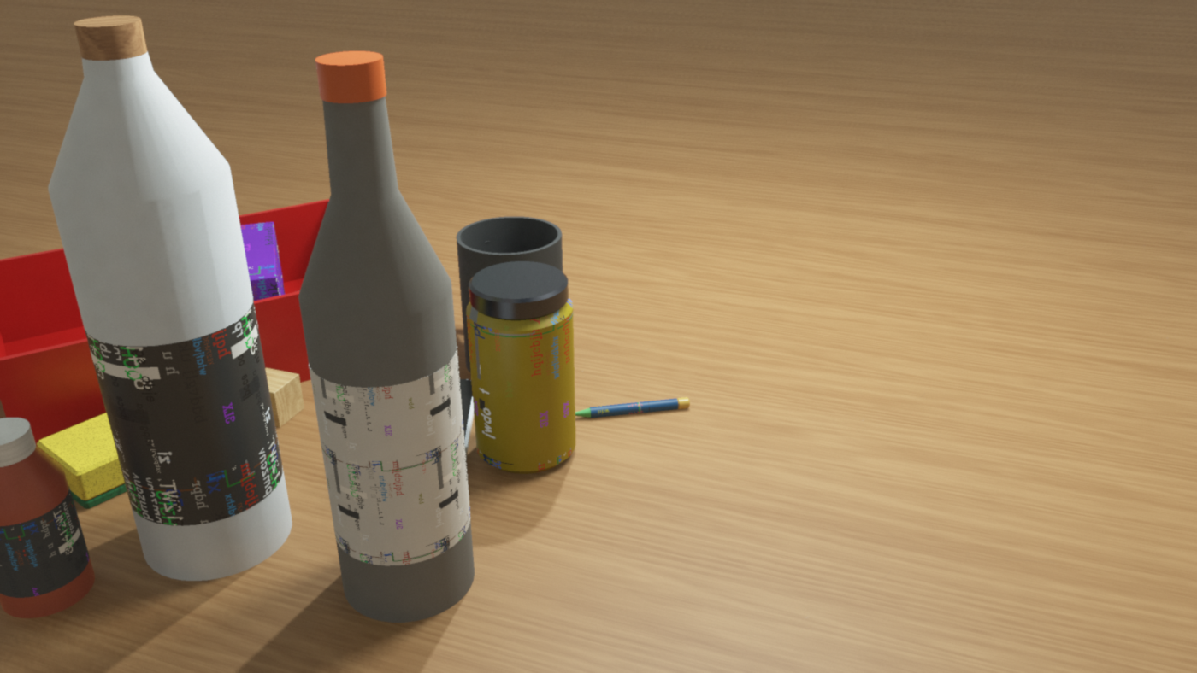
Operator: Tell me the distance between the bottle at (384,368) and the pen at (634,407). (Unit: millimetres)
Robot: 296
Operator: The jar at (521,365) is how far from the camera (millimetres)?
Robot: 655
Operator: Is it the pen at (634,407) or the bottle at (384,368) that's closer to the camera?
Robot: bottle
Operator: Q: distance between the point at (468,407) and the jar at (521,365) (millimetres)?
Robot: 122
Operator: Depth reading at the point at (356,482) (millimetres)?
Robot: 532
